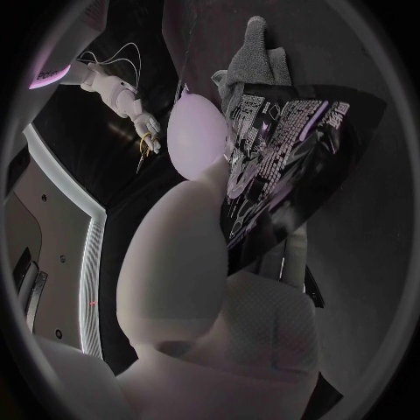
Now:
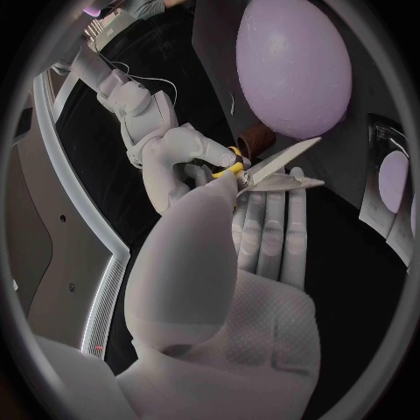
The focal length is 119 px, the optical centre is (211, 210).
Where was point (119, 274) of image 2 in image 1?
[99, 234]
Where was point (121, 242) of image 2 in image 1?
[97, 205]
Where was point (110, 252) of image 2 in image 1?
[89, 216]
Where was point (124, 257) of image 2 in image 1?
[102, 218]
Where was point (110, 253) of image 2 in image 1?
[89, 217]
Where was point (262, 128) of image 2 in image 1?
hidden
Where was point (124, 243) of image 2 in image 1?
[100, 205]
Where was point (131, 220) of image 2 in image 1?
[105, 182]
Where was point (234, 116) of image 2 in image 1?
hidden
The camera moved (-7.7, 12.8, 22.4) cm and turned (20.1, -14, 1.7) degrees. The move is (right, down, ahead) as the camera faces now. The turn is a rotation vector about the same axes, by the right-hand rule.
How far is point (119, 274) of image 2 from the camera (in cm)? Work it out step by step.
In image 1: (99, 234)
Lens distortion: too large to triangulate
Depth ≈ 113.1 cm
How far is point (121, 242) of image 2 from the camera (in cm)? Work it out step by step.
In image 1: (97, 205)
Lens distortion: too large to triangulate
Depth ≈ 133.4 cm
